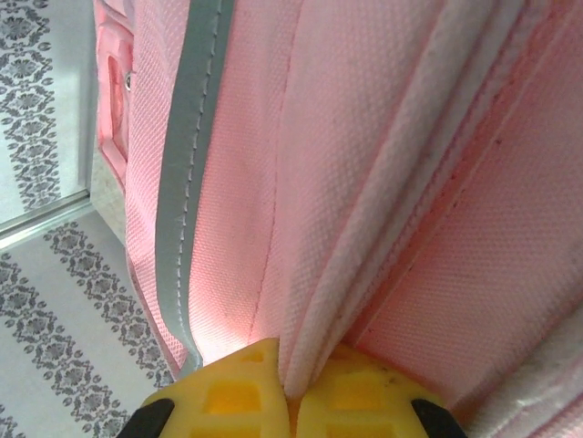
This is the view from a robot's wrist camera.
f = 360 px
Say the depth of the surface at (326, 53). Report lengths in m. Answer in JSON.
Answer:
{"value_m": 0.063}
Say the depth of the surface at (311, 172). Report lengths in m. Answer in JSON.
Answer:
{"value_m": 0.070}
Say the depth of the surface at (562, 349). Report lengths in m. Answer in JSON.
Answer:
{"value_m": 0.064}
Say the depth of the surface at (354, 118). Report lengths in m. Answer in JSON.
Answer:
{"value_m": 0.062}
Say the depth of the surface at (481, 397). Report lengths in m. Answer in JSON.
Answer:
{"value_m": 0.075}
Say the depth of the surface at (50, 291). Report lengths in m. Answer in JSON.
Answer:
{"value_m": 0.710}
